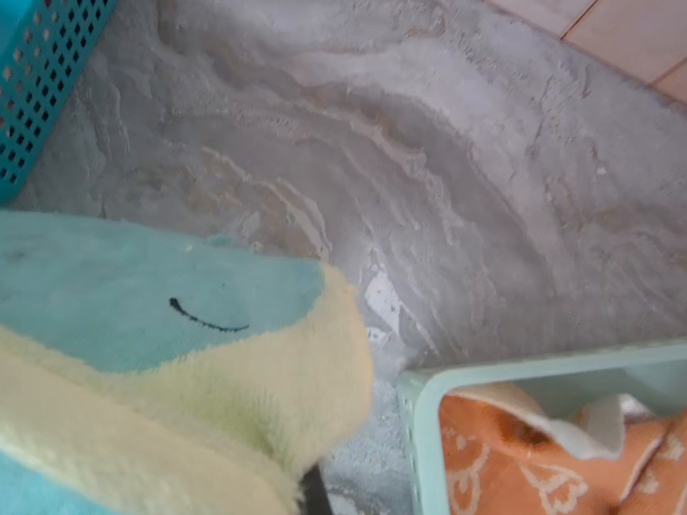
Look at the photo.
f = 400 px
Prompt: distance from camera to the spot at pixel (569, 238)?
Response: Approx. 29.0cm

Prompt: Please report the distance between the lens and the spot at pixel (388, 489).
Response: Approx. 24.9cm

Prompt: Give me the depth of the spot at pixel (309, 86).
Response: Approx. 27.8cm

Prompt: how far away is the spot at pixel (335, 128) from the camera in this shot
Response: Approx. 27.7cm

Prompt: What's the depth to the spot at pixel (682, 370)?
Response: Approx. 28.6cm

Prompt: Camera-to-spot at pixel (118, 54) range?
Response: Approx. 26.1cm

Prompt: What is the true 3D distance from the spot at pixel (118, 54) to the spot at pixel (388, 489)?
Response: Approx. 32.2cm

